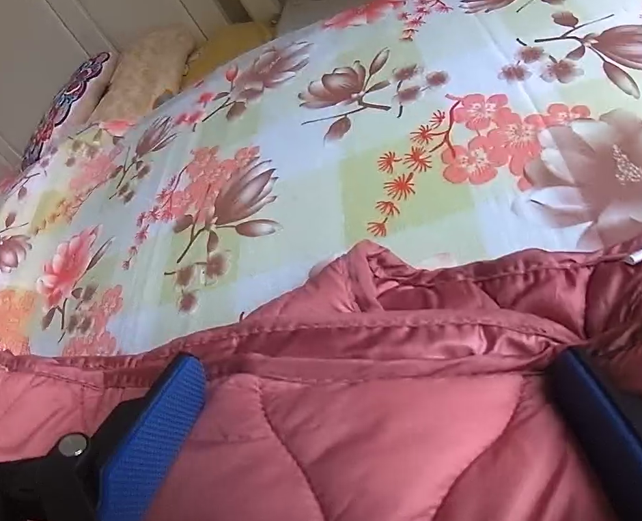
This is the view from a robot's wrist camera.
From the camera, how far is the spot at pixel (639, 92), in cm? 14.5 cm.
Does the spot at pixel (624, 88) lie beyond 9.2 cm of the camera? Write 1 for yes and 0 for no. 1
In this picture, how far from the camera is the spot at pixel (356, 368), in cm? 11.2 cm.
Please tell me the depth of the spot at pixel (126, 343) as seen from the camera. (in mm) 223 mm.
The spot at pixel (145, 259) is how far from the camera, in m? 0.254 m.
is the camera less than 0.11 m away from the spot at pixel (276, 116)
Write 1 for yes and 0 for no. 0
